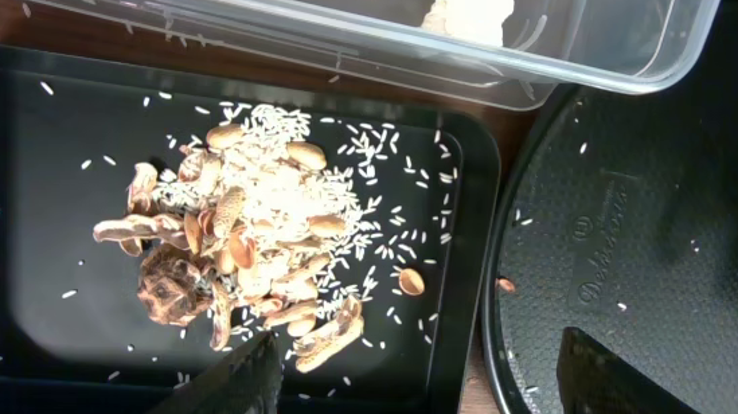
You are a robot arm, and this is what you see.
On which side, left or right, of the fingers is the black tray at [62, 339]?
Left, no doubt.

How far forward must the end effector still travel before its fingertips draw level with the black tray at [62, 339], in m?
0.105 m from the fingertips.

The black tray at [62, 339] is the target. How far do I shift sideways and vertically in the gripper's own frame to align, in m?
Shift 0.195 m to the left and 0.099 m down.

